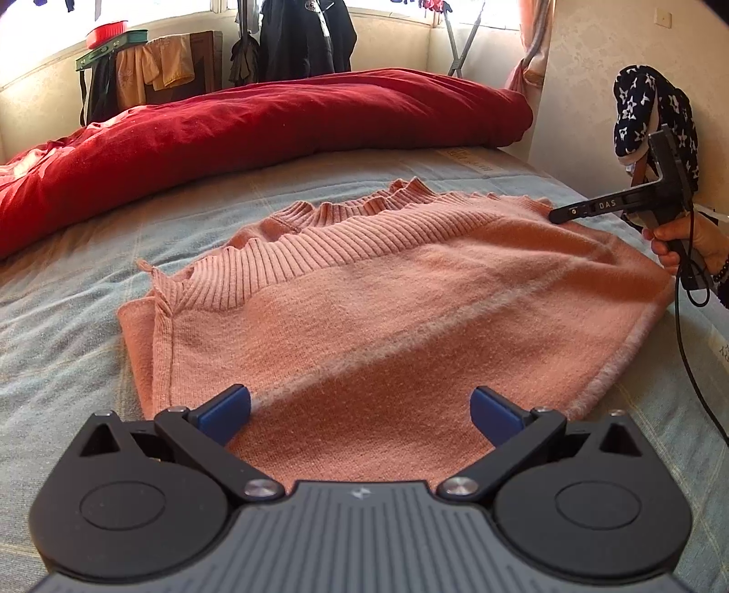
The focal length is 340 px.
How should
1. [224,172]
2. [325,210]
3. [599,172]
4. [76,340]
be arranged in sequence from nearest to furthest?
1. [76,340]
2. [325,210]
3. [224,172]
4. [599,172]

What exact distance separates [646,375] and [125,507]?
31.3 cm

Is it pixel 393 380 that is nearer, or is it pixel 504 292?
pixel 393 380

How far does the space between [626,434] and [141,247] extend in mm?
399

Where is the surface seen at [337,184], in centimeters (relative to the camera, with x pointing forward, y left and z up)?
(41.9, 3.0, 15.9)

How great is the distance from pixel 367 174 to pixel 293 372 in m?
0.37

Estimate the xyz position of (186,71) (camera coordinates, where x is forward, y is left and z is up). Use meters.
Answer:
(1.058, 0.755, 1.022)

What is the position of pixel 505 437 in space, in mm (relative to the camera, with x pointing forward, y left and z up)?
(104, -50, -45)

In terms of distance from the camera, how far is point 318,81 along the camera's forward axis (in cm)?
63.2

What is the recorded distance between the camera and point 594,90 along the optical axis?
104.0 centimetres

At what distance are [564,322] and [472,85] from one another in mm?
678

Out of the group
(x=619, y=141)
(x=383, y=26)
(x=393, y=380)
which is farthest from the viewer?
(x=383, y=26)

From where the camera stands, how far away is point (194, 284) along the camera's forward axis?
0.701 ft

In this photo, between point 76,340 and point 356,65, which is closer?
point 76,340

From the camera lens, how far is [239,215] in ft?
1.15

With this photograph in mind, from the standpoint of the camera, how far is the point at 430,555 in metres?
0.04

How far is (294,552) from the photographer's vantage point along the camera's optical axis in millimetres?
42

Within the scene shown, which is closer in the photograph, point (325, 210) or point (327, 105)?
point (325, 210)

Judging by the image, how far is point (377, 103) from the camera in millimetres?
507

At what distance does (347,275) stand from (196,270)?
124mm

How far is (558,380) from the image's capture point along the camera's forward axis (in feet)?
0.57

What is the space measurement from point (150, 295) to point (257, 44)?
5.460 ft

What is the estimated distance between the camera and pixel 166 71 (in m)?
1.01
